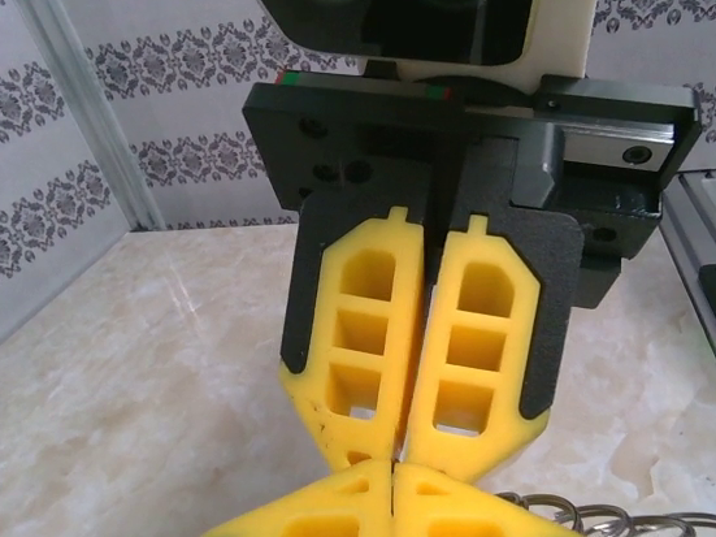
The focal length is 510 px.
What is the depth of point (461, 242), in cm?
10.2
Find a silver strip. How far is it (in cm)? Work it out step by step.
Pixel: (109, 138)
Edges: (72, 115), (105, 99)
Apparent size = √((105 - 72)² + (115 - 99)²) = 37 px
True size ≈ 4.9 cm
Depth = focal length × true size / apparent size = 510 × 4.9 / 37 = 67.5 cm
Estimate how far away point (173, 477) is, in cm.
37.7
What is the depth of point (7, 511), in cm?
37.6
